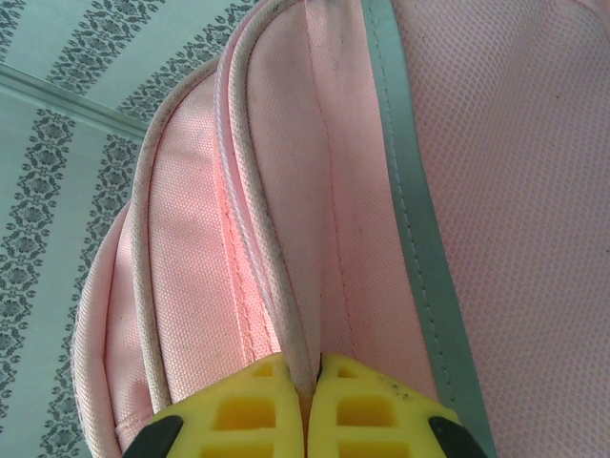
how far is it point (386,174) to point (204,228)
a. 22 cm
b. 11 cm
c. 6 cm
c
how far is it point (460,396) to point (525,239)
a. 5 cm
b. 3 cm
a
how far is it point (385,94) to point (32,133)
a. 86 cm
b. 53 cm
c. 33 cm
a
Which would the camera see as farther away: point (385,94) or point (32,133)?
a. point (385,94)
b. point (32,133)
b
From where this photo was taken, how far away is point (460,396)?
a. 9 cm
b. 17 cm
a
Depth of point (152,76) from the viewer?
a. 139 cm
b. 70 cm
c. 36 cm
b
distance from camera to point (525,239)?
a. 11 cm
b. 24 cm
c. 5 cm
a
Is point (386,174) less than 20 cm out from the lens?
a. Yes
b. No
a
